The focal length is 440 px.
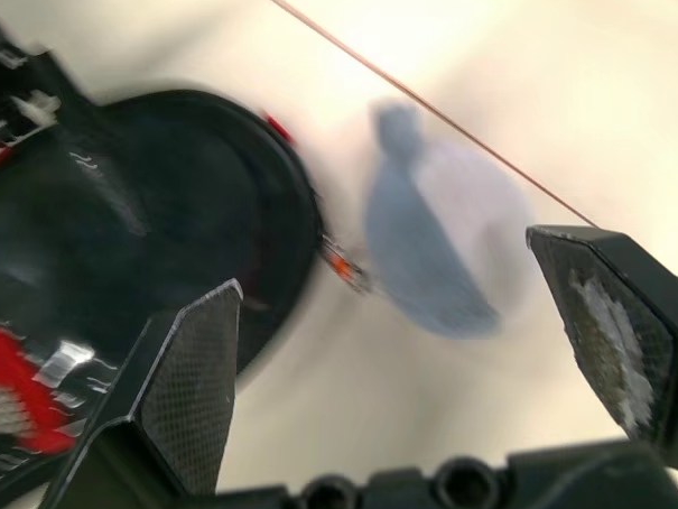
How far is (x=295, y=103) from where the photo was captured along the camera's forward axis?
0.757 feet

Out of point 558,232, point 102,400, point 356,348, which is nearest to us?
point 102,400

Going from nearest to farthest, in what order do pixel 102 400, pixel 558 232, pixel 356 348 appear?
pixel 102 400 < pixel 558 232 < pixel 356 348

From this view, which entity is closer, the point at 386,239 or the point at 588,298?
the point at 588,298

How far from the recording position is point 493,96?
255 millimetres

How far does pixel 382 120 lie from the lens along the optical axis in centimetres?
23.4

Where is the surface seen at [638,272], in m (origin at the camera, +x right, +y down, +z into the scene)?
(0.047, 0.003, 0.068)

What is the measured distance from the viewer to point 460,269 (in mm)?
205

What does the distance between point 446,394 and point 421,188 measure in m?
0.098

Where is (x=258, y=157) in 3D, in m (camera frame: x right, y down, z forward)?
(-0.039, -0.047, 0.211)

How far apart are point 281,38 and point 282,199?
0.360 ft

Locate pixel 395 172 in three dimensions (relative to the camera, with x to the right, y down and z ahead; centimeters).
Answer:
(2.8, -4.1, 22.1)

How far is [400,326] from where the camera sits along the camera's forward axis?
193 millimetres

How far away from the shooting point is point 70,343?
0.573ft

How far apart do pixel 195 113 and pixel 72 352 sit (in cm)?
12.2

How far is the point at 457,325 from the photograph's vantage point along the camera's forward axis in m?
0.195

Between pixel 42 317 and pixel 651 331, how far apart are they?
0.202 metres

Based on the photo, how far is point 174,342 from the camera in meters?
0.073

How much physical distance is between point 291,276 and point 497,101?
0.161 m

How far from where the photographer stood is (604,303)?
75 mm

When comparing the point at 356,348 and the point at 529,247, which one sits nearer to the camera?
the point at 529,247

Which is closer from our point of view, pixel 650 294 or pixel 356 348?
pixel 650 294

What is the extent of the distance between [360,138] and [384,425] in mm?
137
